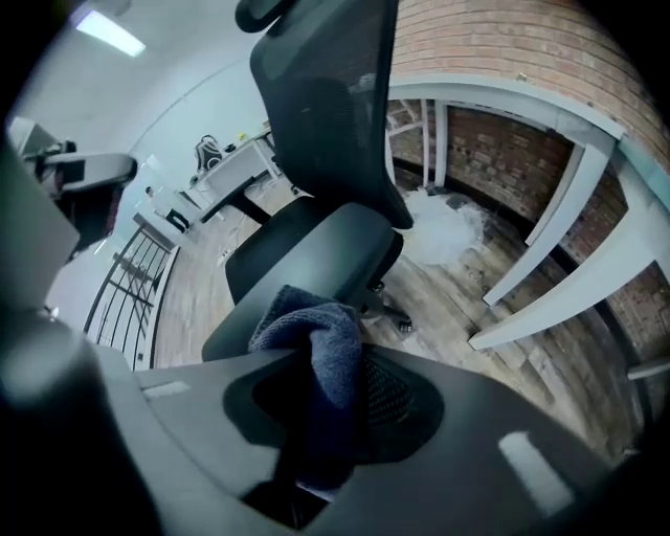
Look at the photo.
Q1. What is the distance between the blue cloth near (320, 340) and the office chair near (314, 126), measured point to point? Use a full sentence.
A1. The distance separating the blue cloth near (320, 340) and the office chair near (314, 126) is roughly 0.404 metres.

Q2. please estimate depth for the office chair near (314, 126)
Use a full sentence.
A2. The estimated depth of the office chair near (314, 126) from the camera is 0.277 metres.

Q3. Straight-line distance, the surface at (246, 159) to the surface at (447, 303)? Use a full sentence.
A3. Between the surface at (246, 159) and the surface at (447, 303), the distance is 3.430 metres.

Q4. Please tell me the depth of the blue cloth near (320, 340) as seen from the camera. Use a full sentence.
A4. The blue cloth near (320, 340) is at a depth of 0.086 metres.

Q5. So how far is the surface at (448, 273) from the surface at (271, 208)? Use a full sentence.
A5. A straight line from the surface at (448, 273) to the surface at (271, 208) would be 1.797 metres long.

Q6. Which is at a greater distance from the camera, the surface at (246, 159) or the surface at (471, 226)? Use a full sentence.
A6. For the surface at (246, 159) versus the surface at (471, 226), the deeper object is the surface at (246, 159).

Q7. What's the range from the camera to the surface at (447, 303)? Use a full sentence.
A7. The distance from the camera to the surface at (447, 303) is 0.632 metres.

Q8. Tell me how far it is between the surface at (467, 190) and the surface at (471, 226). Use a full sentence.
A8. As the crow flies, the surface at (467, 190) to the surface at (471, 226) is 0.421 metres.

